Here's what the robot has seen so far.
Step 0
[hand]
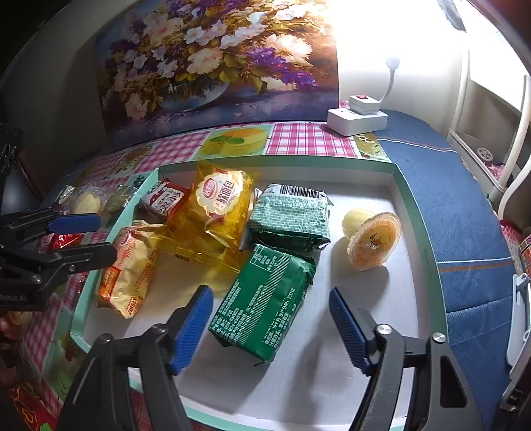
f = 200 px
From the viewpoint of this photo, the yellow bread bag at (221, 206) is 15.3 cm away.
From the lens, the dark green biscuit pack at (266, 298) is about 11.7 cm away.
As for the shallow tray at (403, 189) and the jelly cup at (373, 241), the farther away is the shallow tray.
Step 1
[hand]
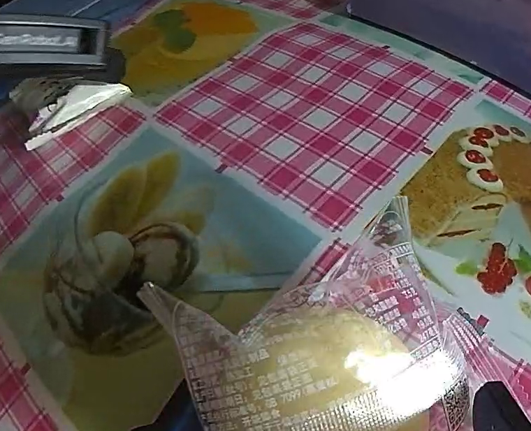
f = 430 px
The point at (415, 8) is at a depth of 22.6 cm.
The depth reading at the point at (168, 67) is 25.0 cm.
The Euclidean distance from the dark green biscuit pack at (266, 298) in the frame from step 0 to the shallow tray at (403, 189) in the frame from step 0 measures 16.3 cm.
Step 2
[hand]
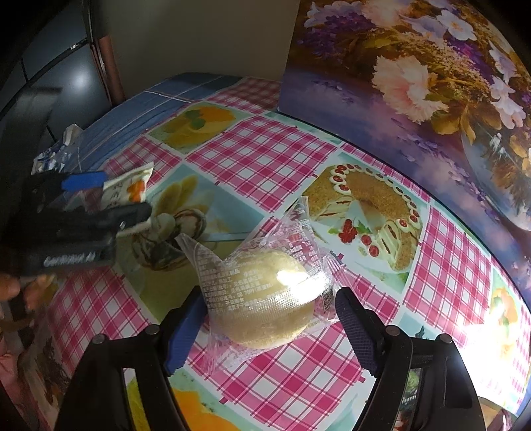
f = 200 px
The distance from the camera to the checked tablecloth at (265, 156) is 20.1 cm.
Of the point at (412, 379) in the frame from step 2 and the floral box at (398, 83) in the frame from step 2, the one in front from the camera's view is the point at (412, 379) in the frame from step 2.
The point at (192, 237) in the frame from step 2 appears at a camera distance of 15.5 cm.
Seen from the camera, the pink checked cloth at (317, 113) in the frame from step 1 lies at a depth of 20.6 cm.
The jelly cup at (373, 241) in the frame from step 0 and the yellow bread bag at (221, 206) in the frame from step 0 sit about 11.5 cm from each other.
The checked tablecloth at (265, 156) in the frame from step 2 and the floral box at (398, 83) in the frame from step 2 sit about 16.9 cm from each other.
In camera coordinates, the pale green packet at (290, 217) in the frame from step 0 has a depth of 15.1 cm.
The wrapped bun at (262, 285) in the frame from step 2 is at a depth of 9.6 cm.
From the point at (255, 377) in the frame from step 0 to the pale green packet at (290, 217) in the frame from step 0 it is 11.7 cm.
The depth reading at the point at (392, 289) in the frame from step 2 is 13.0 cm.
